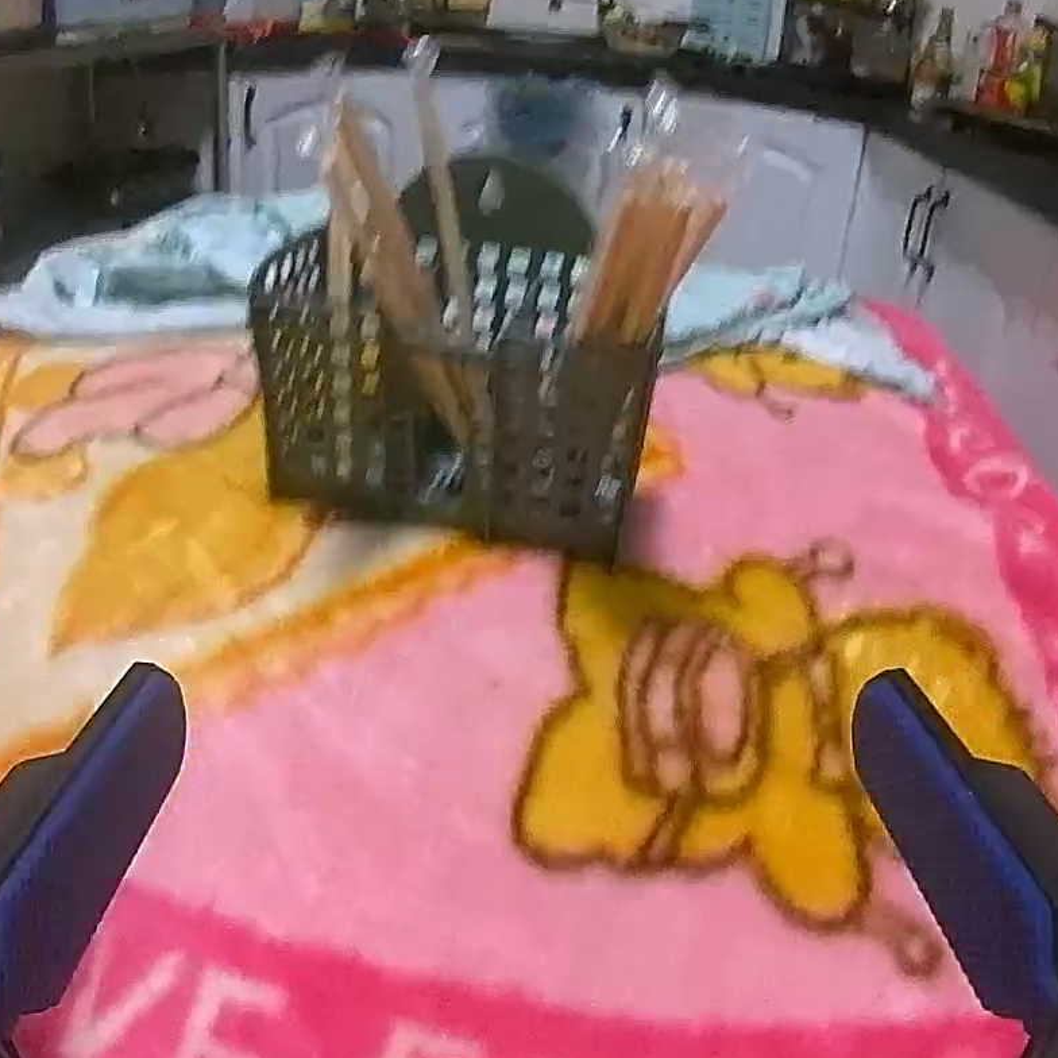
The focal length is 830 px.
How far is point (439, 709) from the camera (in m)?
0.284
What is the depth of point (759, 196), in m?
1.435
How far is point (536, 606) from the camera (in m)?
0.338
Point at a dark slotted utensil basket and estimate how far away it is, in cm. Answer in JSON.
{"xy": [358, 441], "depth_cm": 36.8}
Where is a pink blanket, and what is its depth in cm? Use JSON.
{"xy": [514, 934], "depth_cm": 20.7}
